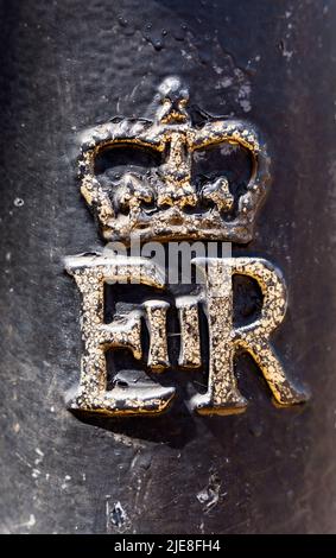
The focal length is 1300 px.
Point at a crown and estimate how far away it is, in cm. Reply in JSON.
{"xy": [171, 177], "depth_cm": 61.0}
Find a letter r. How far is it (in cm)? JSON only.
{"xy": [241, 335], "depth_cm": 61.9}
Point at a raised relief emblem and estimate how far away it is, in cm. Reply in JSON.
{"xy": [168, 223], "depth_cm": 61.2}
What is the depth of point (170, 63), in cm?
60.8
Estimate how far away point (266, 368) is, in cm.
62.7
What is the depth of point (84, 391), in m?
0.618
